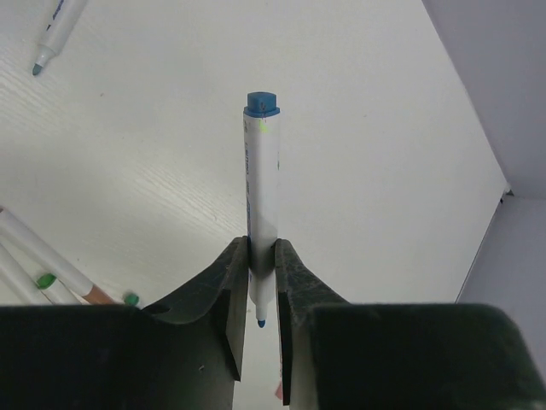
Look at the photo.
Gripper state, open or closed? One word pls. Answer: Closed
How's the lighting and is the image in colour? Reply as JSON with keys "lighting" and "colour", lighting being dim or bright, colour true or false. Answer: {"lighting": "dim", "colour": true}
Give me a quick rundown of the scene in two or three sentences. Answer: A dark two-finger gripper is over a pale table, with a white marker with blue ends between its fingers. More white-barrelled markers lie on the left side of the table, some with green ends and one with a brownish section. A plain grey area is visible past the table edge on the right.
What's the depth to the long white plastic pen barrel near (262, 170), in inches? Answer: About 4.5 inches from the camera.
